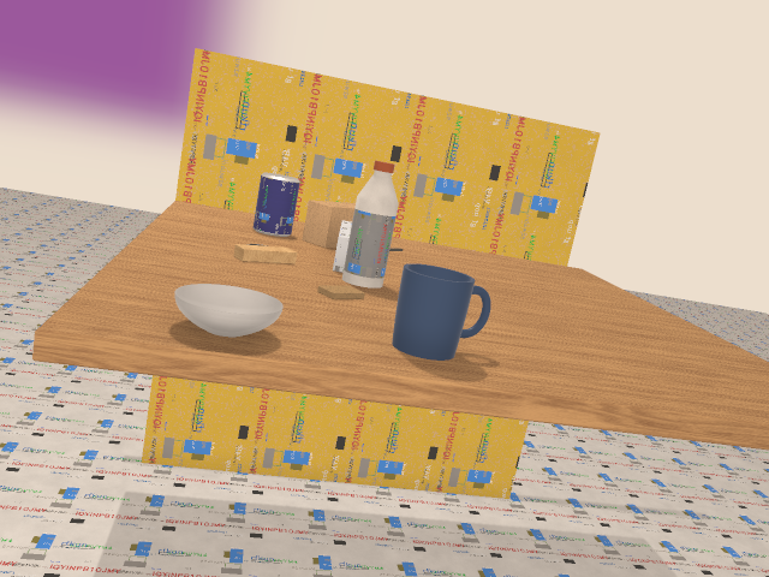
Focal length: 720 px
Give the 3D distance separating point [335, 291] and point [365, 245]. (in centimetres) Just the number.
12.0
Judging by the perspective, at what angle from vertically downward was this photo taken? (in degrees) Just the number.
78
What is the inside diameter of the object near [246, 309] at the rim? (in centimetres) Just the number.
10.5
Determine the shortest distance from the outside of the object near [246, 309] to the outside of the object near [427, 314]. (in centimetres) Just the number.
12.7
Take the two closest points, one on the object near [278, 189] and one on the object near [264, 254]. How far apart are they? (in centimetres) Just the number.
20.7
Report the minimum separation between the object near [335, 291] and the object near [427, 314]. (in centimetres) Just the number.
15.4
